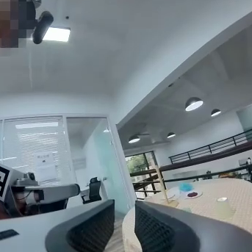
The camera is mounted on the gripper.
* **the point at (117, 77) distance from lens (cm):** 267.9
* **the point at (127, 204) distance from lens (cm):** 193.8
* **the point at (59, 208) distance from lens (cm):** 17.2
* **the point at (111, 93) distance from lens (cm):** 291.4
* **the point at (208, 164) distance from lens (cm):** 522.5
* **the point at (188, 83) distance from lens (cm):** 419.7
